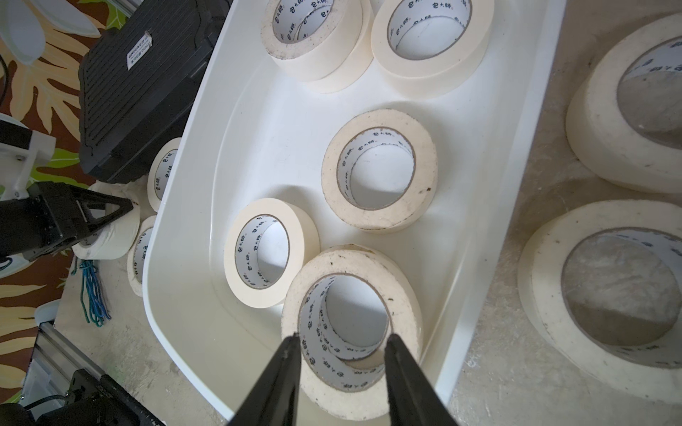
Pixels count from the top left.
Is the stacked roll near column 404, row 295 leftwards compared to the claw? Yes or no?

No.

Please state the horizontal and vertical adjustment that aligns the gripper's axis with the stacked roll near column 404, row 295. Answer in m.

Right 0.046 m / down 0.039 m.

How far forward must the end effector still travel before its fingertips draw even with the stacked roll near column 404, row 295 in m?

Around 0.067 m.

